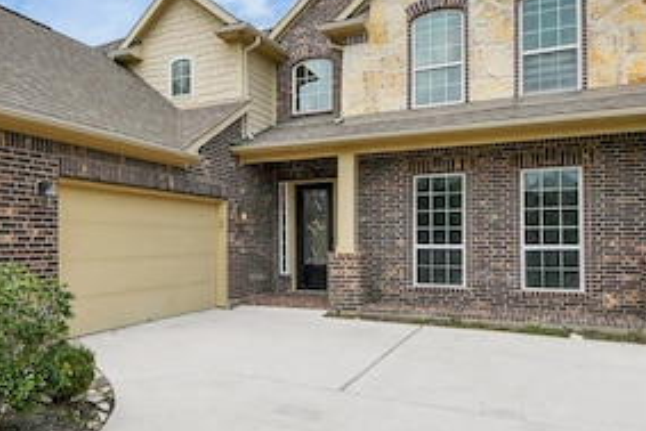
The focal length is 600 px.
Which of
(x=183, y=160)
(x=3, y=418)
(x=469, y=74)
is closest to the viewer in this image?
(x=3, y=418)

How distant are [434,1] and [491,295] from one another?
18.7 ft

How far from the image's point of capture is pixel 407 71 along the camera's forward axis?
42.3ft

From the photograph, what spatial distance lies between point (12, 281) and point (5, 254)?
2.98 meters

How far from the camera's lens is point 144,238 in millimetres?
9587

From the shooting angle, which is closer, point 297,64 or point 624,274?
point 624,274

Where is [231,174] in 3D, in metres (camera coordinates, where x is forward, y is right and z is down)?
(12.31, -1.92, -0.83)

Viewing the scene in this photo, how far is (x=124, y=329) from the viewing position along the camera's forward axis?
8.85 metres

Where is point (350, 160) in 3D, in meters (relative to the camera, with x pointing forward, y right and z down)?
(12.10, 0.39, -1.03)

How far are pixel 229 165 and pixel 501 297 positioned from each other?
5.51 metres

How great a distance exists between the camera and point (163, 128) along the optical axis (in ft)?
37.0

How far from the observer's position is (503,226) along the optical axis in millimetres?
11977

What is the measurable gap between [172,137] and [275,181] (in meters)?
3.42

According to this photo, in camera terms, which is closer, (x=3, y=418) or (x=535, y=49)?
(x=3, y=418)

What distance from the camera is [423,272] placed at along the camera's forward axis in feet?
40.5

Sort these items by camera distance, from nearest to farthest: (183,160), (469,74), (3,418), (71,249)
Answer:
(3,418) < (71,249) < (183,160) < (469,74)

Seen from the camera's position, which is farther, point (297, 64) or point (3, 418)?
point (297, 64)

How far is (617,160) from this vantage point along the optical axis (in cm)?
1155

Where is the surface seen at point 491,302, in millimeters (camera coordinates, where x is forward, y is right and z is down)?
(11896, 2800, 1565)

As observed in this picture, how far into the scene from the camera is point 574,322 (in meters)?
10.9

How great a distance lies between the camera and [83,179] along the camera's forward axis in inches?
317

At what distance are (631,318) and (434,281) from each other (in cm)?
294

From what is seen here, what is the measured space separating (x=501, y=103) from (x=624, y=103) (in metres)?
1.97
